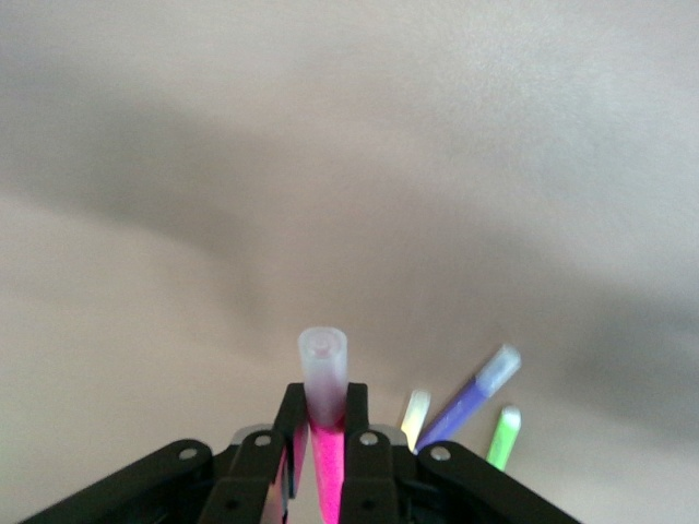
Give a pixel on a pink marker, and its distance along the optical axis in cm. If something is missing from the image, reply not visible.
329,464, 16.0 centimetres
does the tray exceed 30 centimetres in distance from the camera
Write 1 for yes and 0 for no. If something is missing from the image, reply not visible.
not visible
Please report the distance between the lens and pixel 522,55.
19.8 centimetres
